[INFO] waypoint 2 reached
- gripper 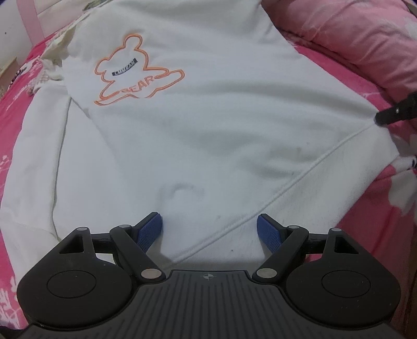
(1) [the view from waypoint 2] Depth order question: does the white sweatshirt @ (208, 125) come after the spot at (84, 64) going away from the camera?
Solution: no
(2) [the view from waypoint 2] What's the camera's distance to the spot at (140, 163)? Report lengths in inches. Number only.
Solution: 7
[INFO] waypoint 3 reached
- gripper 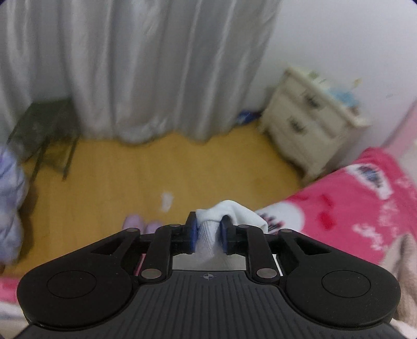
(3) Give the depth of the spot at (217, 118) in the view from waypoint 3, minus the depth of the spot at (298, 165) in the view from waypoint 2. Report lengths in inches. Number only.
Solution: 38
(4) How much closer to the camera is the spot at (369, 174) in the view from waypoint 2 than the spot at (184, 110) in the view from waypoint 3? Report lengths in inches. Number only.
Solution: 34
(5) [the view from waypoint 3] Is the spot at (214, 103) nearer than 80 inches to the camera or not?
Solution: yes
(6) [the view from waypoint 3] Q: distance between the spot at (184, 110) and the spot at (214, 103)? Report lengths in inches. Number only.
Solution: 7
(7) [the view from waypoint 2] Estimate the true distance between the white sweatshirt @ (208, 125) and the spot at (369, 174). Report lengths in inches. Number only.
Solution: 7
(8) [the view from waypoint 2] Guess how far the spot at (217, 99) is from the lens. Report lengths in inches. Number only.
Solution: 8
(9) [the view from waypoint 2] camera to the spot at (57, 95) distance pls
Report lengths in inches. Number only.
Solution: 10
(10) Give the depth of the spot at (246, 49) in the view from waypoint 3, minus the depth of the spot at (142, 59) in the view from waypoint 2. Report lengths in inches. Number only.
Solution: 23
